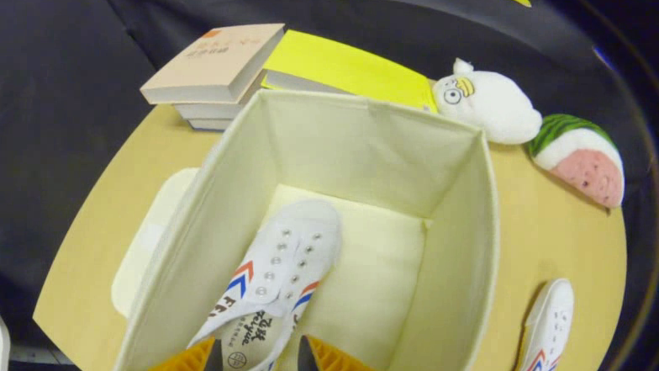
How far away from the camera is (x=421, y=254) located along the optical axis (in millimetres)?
284

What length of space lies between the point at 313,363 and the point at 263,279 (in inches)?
4.85

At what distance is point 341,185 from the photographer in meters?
0.30

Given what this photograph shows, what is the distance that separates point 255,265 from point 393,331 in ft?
0.51

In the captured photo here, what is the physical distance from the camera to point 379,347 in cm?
21.0

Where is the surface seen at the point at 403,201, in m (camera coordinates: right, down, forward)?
(0.083, 0.018, 0.296)

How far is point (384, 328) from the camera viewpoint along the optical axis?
0.734 feet

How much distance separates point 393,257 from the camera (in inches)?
10.94

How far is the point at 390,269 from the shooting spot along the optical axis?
0.27 m

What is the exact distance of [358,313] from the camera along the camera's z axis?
0.761 feet

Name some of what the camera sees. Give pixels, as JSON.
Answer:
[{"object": "cream fabric storage box", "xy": [188, 258]}, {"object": "watermelon plush", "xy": [583, 161]}, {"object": "yellow book", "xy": [348, 69]}, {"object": "white plush bird", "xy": [491, 103]}]

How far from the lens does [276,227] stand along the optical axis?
24.8cm

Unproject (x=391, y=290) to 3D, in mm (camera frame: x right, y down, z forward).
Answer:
(68, 117, 252)

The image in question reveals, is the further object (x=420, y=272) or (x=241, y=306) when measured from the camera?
(x=420, y=272)

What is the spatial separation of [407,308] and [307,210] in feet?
0.51

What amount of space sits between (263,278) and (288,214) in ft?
0.26
